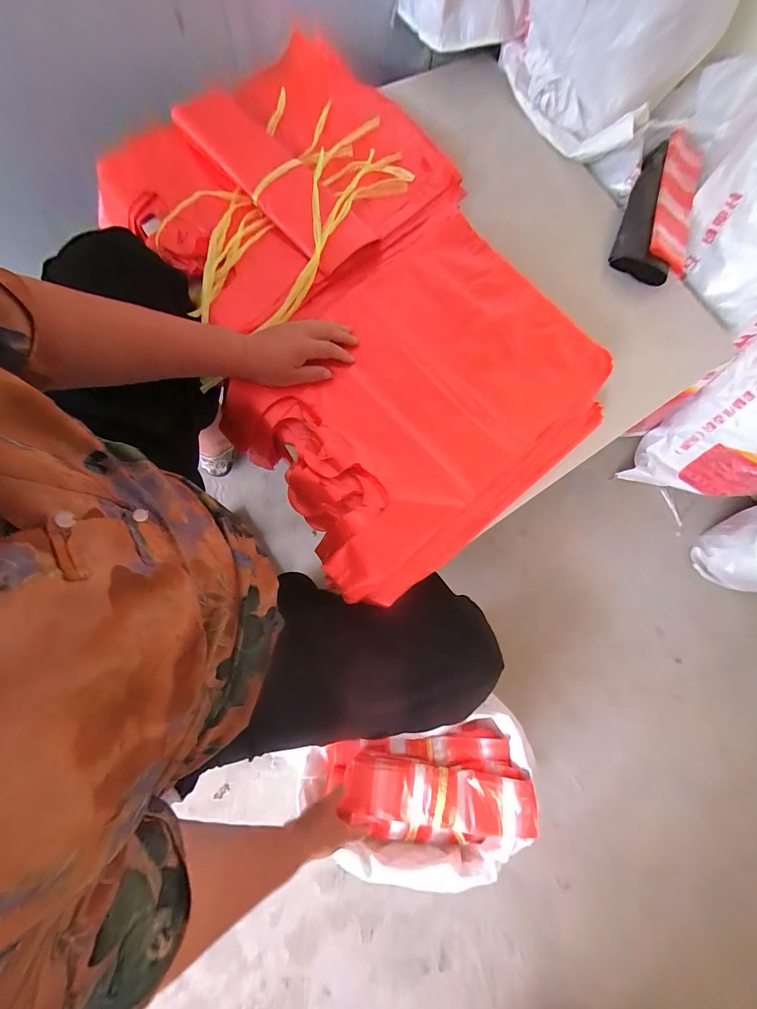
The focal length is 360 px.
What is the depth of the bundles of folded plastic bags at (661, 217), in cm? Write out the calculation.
Opposite edges: (688, 137), (639, 283)
Real size ≈ 28.7 cm
Size in the image = √((688 − 639)² + (283 − 137)²) = 154 px
Distance from the camera = focal length × real size / size in the image = 360 × 28.7 / 154 = 67.1 cm
